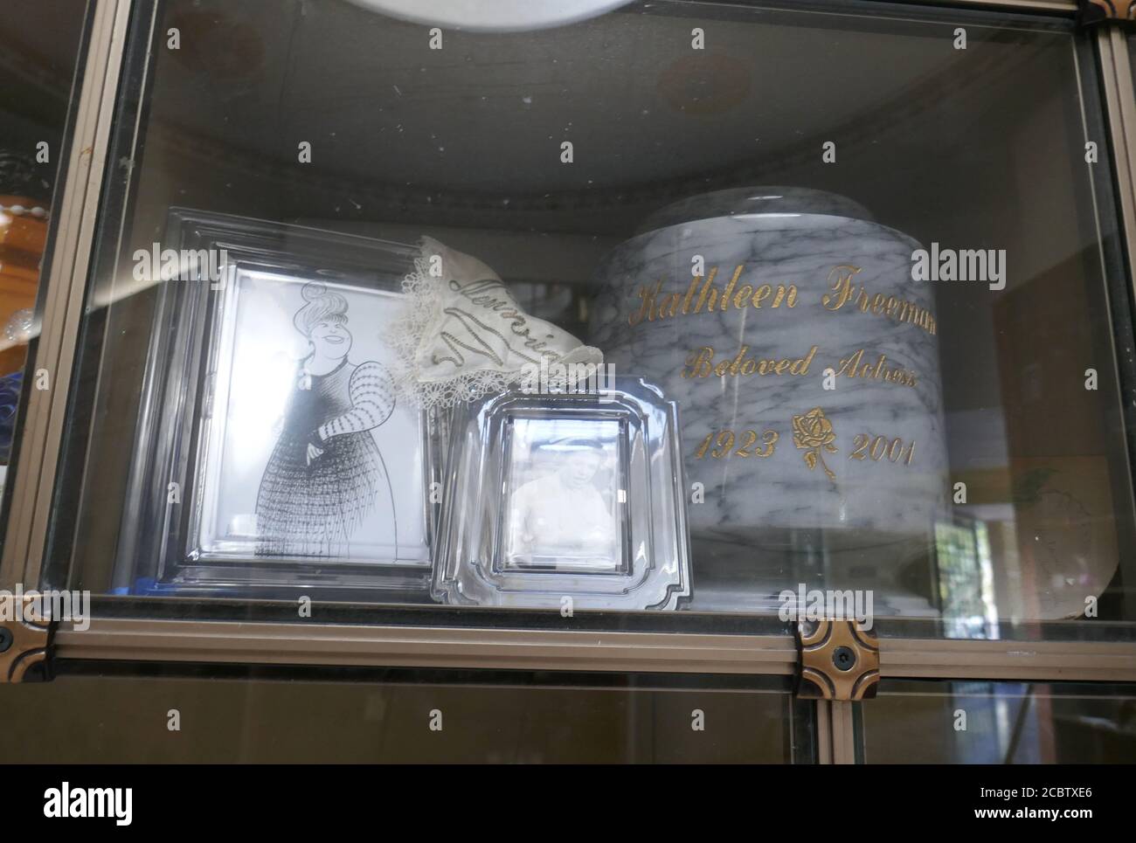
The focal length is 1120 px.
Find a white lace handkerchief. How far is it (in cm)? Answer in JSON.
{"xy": [470, 333], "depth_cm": 63.1}
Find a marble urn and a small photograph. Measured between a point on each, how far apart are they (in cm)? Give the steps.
Marble urn: at (786, 369), depth ≈ 59.8 cm
Small photograph: at (564, 495), depth ≈ 58.8 cm
Offset in the image plane ≈ 13.6 cm
Depth offset = 59.8 - 58.8 = 1.0 cm
Distance = √(offset in the image plane² + depth offset²) = √(13.6² + 1.0²) = 13.6 cm
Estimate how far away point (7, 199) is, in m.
0.588
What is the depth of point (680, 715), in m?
0.523
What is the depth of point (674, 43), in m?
0.644
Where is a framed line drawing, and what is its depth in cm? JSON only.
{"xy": [276, 422], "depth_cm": 61.1}
